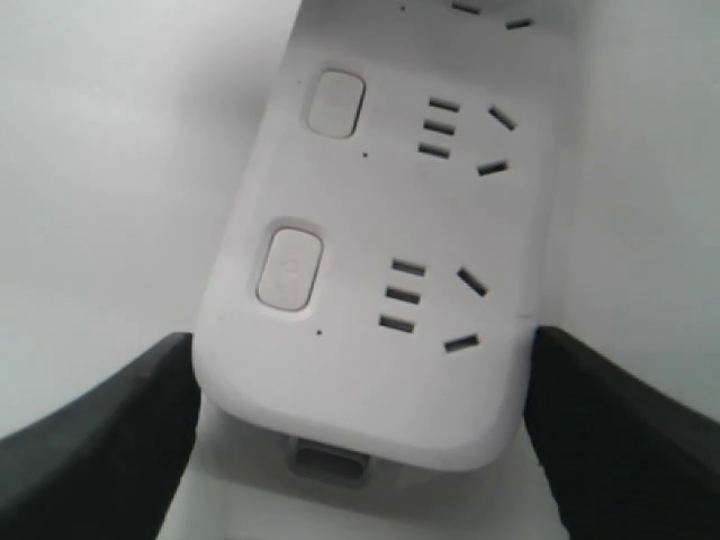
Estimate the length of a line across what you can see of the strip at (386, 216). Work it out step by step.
Real size ≈ 6.5 cm
Opposite edges: (239, 192), (543, 242)
Size in the image = sqrt((543 - 239)^2 + (242 - 192)^2) = 308 px
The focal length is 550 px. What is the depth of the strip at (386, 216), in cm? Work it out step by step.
Distance from the camera = focal length * real size / size in the image = 550 * 6.5 / 308 = 11.6 cm
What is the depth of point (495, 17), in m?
0.133
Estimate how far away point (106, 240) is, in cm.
14.4
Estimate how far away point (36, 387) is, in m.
0.133
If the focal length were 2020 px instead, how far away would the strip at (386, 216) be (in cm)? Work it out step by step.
Distance from the camera = focal length * real size / size in the image = 2020 * 6.5 / 308 = 42.6 cm
